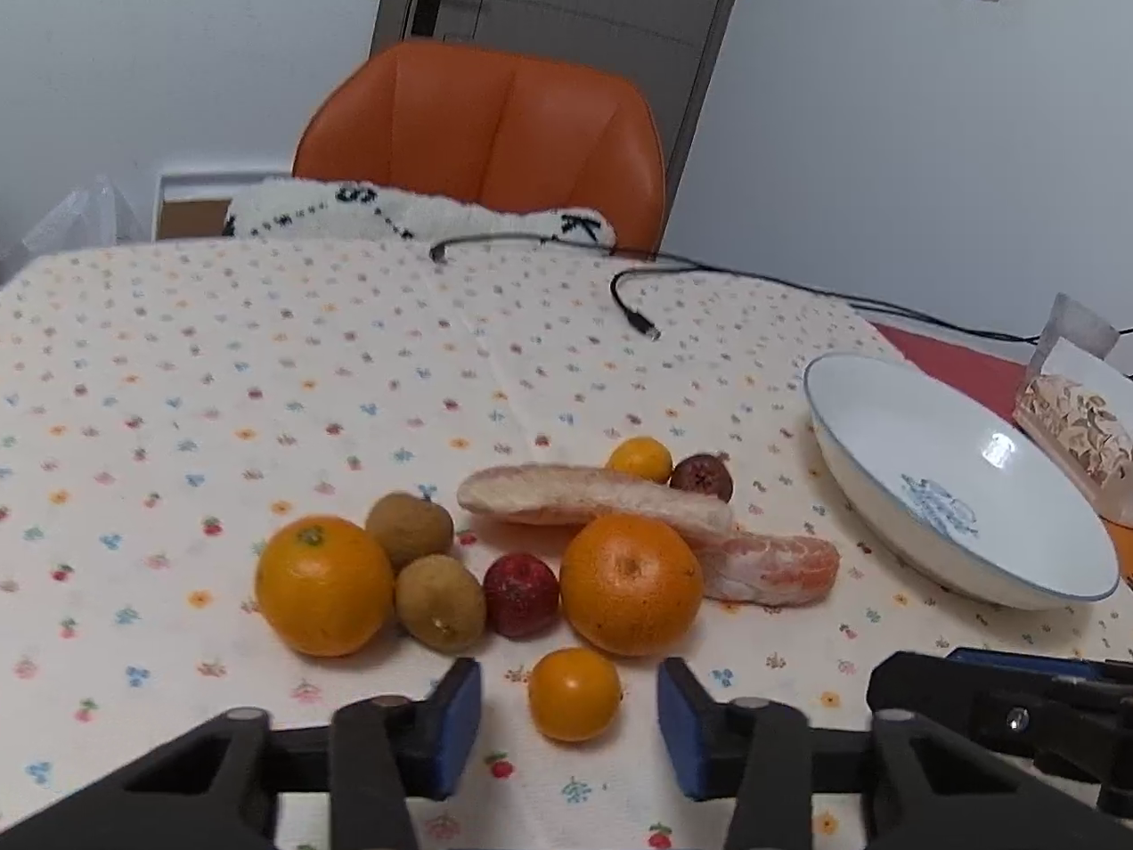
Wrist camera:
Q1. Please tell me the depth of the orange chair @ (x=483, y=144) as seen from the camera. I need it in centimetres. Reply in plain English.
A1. The estimated depth of the orange chair @ (x=483, y=144) from the camera is 78.8cm.

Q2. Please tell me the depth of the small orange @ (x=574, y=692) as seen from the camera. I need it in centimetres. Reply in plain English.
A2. The estimated depth of the small orange @ (x=574, y=692) from the camera is 16.8cm.

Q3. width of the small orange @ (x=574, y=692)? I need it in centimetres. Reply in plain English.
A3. A grasp on the small orange @ (x=574, y=692) requires a jaw opening of about 2.5cm.

